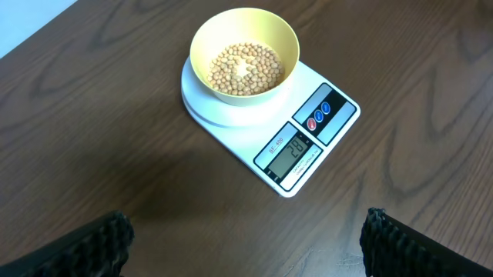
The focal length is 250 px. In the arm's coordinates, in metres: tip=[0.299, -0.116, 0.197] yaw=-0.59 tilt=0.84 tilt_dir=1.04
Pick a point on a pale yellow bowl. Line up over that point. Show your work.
Pale yellow bowl: at (202, 38)
Going straight down, the gripper lands at: (258, 235)
Error right in the picture ≈ -0.062 m
Error up in the picture ≈ 0.209 m
Picture right, in the arm's axes = (cos(yaw), sin(yaw)) = (cos(-0.59), sin(-0.59)) = (0.831, -0.556)
Picture up, in the arm's axes = (-sin(yaw), cos(yaw)) = (0.556, 0.831)
Move = error right * picture right + error up * picture up = -0.062 * (0.831, -0.556) + 0.209 * (0.556, 0.831) = (0.065, 0.208) m
Goal = tip + move = (0.299, -0.116) + (0.065, 0.208) = (0.364, 0.092) m
Length of the move = sqrt(0.065^2 + 0.208^2) = 0.218 m
Lined up before the move (within 0.02 m)? 0.218 >= 0.02, so no
